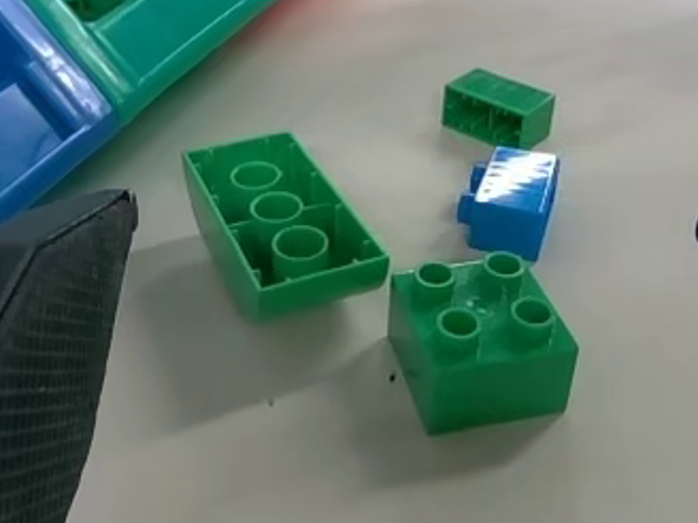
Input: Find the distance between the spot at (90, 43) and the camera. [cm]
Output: 22.8 cm.
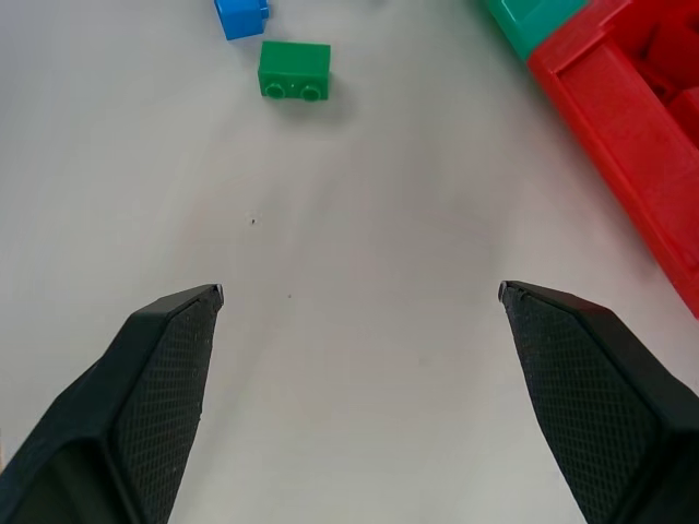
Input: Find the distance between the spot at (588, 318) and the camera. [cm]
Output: 7.3 cm.
